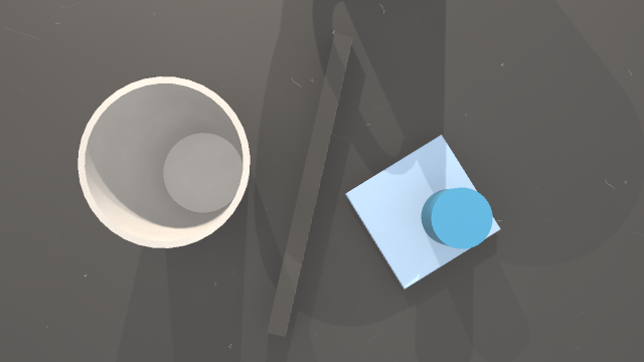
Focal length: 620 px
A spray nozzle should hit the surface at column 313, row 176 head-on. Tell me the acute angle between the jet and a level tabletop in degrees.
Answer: 90 degrees.
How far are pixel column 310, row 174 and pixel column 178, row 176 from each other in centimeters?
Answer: 7.8 cm.
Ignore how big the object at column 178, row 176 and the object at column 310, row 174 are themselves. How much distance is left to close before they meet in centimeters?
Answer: 2.9 cm.
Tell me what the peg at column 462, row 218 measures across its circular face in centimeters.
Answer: 3.2 cm.
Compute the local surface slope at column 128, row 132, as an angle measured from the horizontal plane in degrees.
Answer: 83 degrees.
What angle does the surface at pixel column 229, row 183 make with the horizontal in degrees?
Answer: 0 degrees.
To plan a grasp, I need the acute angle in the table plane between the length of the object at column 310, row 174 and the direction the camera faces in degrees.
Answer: 10 degrees.
